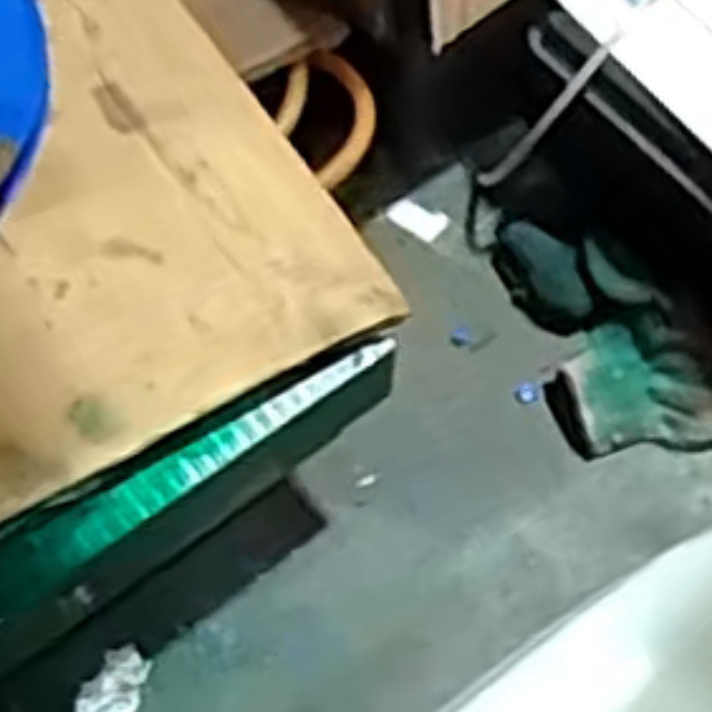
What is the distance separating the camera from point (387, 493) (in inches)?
35.01

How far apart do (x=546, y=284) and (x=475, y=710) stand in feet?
1.690

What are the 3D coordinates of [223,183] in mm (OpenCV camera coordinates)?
(-69, -91, 772)

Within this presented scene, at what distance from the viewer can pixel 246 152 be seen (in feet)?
2.576

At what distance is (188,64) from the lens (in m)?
0.814

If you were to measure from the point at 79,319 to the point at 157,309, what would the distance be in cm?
3.8

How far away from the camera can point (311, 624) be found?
2.791 ft

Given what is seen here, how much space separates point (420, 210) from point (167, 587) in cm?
30.7

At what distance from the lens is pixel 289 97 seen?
0.854m

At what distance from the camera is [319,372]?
74.6 centimetres

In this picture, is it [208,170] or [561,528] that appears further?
[561,528]

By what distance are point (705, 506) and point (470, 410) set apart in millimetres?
153

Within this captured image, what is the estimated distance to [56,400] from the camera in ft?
2.331

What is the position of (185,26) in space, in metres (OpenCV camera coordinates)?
(-0.096, -0.185, 0.826)

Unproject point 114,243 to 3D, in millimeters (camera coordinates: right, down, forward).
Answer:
(-122, -57, 751)

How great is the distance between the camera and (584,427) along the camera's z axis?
2.962 feet

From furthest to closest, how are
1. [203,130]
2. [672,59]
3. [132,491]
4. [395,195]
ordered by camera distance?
[395,195]
[672,59]
[203,130]
[132,491]

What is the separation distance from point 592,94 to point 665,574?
0.472 metres

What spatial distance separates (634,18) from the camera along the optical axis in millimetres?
875

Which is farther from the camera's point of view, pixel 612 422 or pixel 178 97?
pixel 612 422

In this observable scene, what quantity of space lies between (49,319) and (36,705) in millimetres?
223

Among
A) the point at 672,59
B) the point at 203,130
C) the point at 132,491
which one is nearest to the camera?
the point at 132,491
